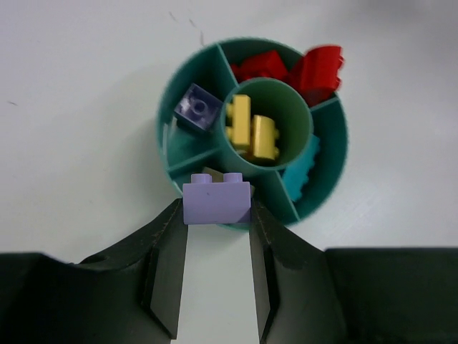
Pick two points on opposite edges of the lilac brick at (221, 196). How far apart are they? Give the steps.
Physical size ≈ 3.2 cm
Edge pixels: (183, 196), (251, 196)
Size in pixels = 251 - 183 = 68 px
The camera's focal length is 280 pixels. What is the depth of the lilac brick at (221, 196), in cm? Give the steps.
Distance from the camera = focal length × physical size / size in pixels = 280 × 3.2 / 68 = 13.2 cm
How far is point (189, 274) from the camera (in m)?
0.279
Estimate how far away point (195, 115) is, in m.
0.247
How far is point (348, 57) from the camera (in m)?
0.336
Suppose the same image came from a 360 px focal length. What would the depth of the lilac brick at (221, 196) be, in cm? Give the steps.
Distance from the camera = focal length × physical size / size in pixels = 360 × 3.2 / 68 = 16.9 cm
